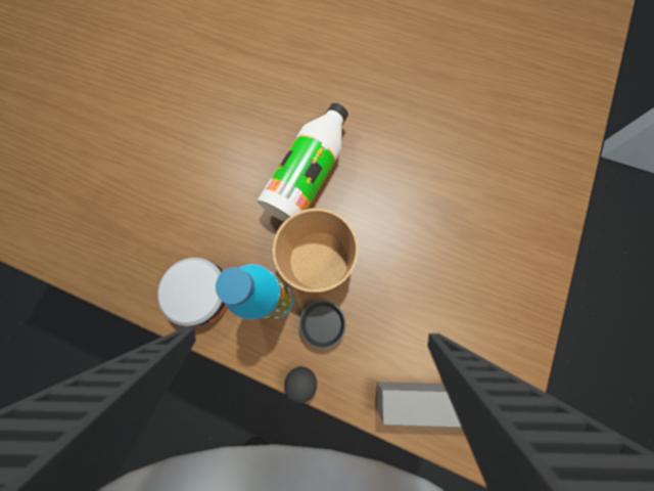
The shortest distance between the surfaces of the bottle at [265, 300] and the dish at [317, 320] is 2 cm.
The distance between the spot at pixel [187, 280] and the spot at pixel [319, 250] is 17 cm.
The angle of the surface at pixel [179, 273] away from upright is 90°.
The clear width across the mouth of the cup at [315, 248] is 9 cm.
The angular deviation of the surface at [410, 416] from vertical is 90°.
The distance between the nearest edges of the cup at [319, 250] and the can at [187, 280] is 8 cm.
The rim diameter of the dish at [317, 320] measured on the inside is 5 cm.
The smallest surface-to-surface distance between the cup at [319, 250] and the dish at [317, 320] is 1 cm.
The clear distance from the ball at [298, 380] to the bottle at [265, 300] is 6 cm.
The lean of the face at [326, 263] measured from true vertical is 90°.
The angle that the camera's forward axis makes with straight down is 14°.
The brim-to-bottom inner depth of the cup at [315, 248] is 7 cm.
